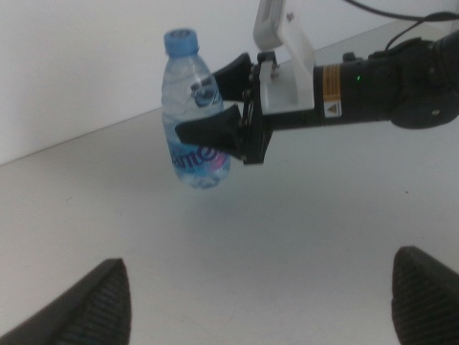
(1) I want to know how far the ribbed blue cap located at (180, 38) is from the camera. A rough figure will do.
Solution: about 38 cm
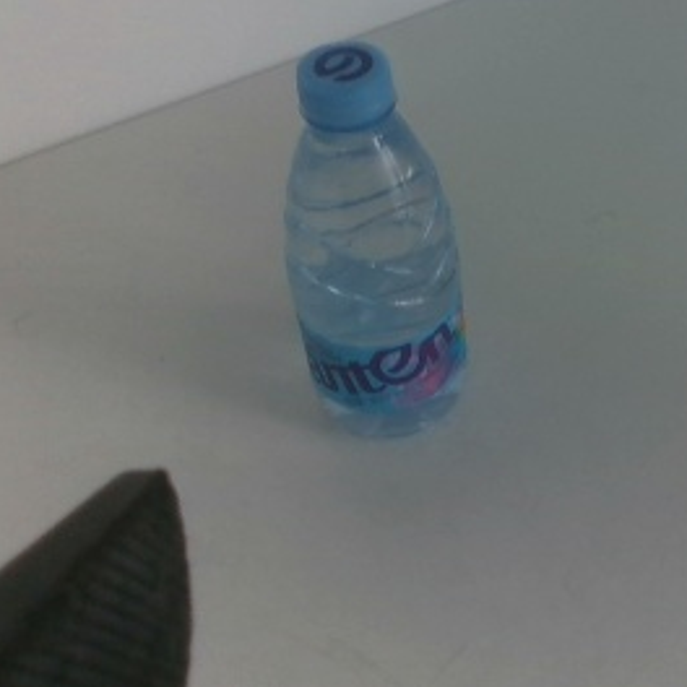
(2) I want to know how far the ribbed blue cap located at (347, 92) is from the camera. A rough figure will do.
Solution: about 38 cm
